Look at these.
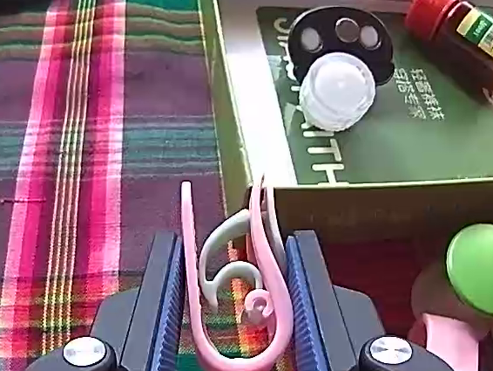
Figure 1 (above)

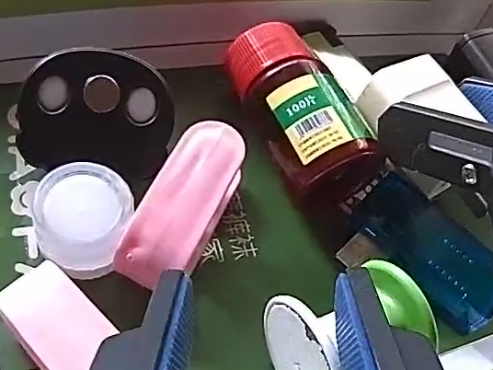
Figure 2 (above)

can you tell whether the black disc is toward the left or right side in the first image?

right

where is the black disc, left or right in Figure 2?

left

